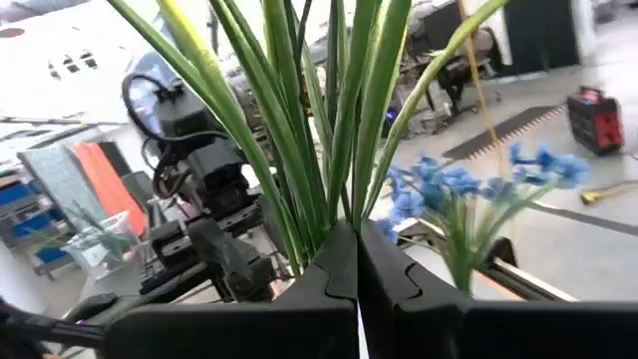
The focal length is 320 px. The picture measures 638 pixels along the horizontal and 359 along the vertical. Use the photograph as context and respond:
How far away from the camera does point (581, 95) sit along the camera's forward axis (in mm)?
2773

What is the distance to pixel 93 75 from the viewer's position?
368.3 cm

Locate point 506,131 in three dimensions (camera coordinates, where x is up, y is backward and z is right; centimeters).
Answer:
(56.0, -372.7, 210.8)

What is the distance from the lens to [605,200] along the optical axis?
207.6 cm

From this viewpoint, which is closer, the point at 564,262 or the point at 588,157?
the point at 564,262

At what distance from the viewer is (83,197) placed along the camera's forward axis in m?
3.131

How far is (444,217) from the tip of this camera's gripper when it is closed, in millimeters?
238

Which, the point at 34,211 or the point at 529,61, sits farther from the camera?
the point at 529,61

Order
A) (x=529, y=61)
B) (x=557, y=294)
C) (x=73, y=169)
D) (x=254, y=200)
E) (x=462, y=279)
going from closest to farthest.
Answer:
(x=462, y=279), (x=254, y=200), (x=557, y=294), (x=73, y=169), (x=529, y=61)

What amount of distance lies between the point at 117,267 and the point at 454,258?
1130 mm

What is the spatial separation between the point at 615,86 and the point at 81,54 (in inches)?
238.32

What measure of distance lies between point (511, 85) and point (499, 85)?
0.194 m

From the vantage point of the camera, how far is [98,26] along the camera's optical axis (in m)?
3.626

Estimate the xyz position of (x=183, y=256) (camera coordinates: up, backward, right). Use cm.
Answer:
(-8.4, -35.3, -15.4)

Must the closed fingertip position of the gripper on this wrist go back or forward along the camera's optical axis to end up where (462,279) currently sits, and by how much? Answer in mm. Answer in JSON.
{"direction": "forward", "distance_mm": 218}

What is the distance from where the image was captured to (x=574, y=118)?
2.863m

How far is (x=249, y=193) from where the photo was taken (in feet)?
1.237

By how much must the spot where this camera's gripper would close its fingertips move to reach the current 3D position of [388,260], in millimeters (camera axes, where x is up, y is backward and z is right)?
(0, 34, 4)

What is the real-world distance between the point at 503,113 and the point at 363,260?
4.939 metres

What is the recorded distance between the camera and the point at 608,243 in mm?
1744

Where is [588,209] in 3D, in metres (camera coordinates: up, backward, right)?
(-0.195, -2.058, 1.695)

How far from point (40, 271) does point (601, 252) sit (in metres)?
4.644

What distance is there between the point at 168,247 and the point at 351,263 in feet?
1.042

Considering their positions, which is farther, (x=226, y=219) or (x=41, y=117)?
(x=41, y=117)

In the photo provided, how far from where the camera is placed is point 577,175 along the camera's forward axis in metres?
0.317

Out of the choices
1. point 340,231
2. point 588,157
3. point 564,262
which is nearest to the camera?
point 340,231

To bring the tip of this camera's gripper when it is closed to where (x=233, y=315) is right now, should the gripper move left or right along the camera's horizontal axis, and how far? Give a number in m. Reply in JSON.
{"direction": "left", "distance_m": 0.020}
